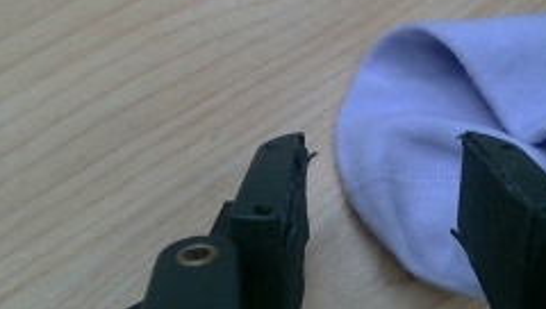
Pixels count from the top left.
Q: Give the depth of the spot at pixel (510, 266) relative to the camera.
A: 7.3 cm
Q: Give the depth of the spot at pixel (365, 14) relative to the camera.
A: 15.7 cm
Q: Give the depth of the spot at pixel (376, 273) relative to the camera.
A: 11.9 cm
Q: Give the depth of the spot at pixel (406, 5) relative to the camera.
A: 15.8 cm
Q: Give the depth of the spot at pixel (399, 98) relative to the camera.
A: 13.5 cm
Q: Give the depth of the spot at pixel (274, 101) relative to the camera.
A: 14.4 cm
